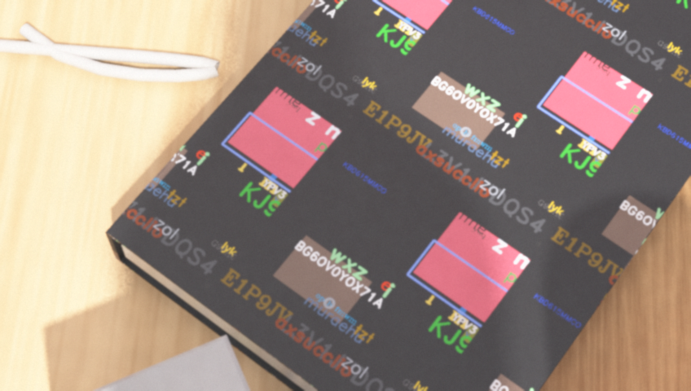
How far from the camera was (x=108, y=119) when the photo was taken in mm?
399

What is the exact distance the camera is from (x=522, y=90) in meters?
0.382

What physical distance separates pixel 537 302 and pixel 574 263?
0.054 ft

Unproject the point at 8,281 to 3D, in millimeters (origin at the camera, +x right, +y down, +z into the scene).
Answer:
(-100, 26, 377)

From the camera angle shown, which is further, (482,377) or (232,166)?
(232,166)

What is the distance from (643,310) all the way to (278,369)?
4.38 inches

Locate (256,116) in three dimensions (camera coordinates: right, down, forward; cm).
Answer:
(-2.7, -2.4, 37.6)

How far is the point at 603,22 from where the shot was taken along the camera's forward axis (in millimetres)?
392

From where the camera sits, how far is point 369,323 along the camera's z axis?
35.1 cm

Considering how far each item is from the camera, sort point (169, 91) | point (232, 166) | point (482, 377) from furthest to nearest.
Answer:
point (169, 91), point (232, 166), point (482, 377)

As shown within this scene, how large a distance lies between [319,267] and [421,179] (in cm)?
4.1

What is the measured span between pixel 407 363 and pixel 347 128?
7.4cm

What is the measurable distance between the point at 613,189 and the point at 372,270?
0.075 m

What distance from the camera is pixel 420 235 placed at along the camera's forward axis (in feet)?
1.187

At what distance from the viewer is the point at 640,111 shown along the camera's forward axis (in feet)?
1.246

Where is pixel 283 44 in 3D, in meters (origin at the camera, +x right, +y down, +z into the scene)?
(-0.019, -0.046, 0.386)

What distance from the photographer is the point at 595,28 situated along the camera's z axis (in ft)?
1.283

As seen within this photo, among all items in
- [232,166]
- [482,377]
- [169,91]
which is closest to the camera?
[482,377]

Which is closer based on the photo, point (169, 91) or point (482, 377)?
point (482, 377)

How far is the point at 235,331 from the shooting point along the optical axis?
0.363 m

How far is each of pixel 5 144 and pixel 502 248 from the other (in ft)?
0.518

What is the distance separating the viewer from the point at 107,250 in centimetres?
38.1

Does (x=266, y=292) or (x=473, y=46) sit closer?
(x=266, y=292)
